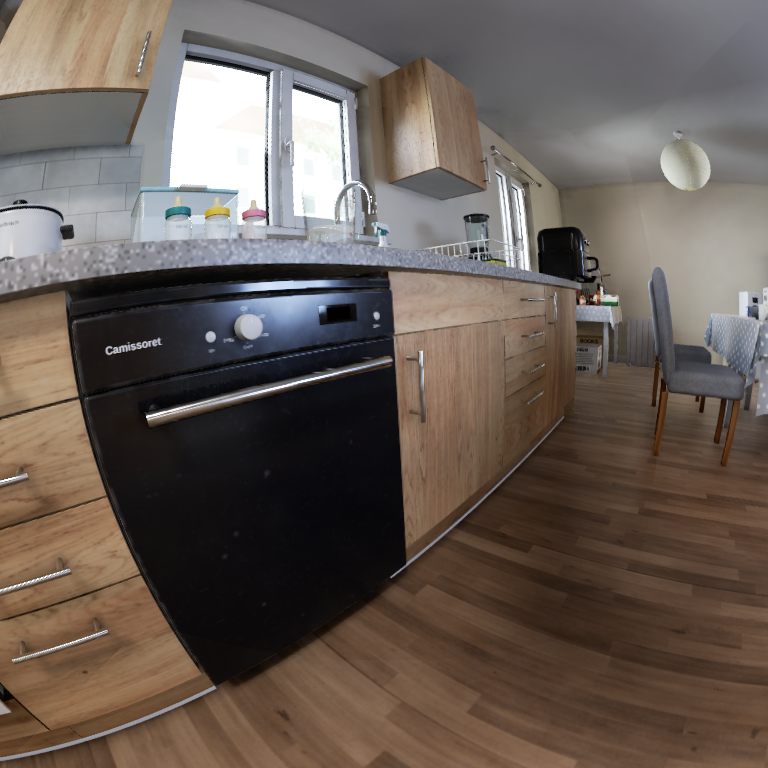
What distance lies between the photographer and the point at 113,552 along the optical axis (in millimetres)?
371

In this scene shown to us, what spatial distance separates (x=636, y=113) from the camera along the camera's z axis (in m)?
1.699

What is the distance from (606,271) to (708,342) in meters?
2.128

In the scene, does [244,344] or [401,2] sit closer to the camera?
[244,344]

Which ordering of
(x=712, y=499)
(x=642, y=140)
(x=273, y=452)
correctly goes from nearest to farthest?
(x=273, y=452)
(x=712, y=499)
(x=642, y=140)

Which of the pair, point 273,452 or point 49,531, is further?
point 273,452

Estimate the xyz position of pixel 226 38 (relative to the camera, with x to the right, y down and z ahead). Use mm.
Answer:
(-671, -1472, 866)

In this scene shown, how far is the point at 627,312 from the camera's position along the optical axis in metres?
3.738

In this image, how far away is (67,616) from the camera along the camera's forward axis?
295mm

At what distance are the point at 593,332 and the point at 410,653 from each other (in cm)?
462.0

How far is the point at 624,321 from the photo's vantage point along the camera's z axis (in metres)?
3.792

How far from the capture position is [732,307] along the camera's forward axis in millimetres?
2690

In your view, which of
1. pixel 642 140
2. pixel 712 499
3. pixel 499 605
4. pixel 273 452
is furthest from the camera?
pixel 642 140

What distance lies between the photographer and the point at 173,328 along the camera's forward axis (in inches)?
16.50

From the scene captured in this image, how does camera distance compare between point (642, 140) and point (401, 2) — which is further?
point (642, 140)

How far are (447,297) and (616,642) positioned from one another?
3.346 feet

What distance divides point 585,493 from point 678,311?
145.34 inches

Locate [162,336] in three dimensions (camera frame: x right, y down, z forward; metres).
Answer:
(-0.300, -0.064, 0.409)

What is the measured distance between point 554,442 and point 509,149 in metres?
2.786

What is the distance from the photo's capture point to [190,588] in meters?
0.452

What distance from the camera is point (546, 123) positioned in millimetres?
2221

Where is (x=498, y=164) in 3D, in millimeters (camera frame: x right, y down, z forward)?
(1055, -2022, 2688)

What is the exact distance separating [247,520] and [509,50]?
8.435 ft
